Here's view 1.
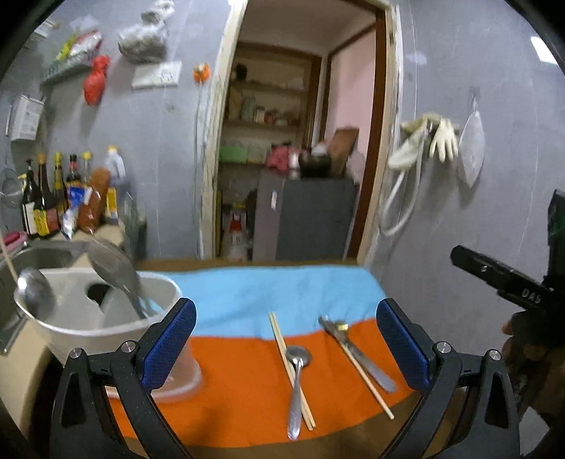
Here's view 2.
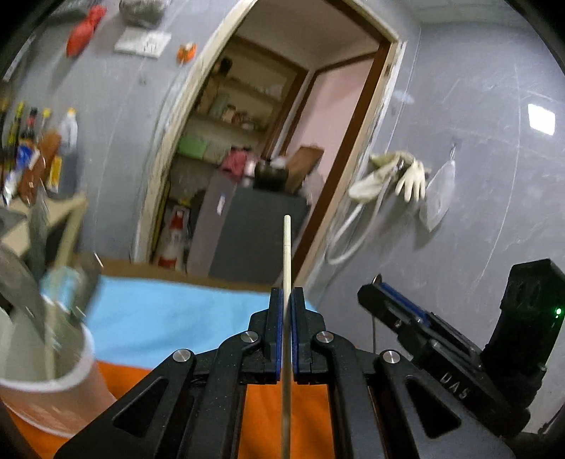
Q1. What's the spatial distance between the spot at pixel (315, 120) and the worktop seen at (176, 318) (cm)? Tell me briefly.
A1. They're about 165.4 centimeters apart.

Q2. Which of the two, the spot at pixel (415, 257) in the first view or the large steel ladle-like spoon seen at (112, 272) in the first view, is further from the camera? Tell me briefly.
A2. Probably the spot at pixel (415, 257) in the first view.

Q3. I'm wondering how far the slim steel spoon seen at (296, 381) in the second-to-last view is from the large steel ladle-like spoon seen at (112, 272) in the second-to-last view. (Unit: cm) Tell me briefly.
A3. Close to 21.8 centimeters.

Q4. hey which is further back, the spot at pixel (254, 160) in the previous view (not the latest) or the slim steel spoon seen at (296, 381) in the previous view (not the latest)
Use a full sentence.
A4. The more distant is the spot at pixel (254, 160) in the previous view (not the latest).

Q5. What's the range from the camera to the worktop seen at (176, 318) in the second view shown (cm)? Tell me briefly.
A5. Its depth is about 25.4 centimeters.

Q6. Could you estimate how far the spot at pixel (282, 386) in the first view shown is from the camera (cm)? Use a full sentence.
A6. The camera is 19.9 centimeters from the spot at pixel (282, 386) in the first view shown.

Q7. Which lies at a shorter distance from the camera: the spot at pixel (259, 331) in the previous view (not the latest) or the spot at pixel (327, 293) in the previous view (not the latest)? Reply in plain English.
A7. The spot at pixel (259, 331) in the previous view (not the latest), by the look of it.

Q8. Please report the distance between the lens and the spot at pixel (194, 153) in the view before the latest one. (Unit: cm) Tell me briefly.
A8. It's roughly 64.9 centimeters from the lens.

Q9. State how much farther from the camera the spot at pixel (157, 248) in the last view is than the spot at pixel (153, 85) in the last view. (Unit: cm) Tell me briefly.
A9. Roughly 110.8 centimeters.

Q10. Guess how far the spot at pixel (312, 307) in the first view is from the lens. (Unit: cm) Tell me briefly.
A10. Close to 34.0 centimeters.

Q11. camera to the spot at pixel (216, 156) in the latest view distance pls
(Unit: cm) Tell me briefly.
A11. It's roughly 179.7 centimeters from the lens.

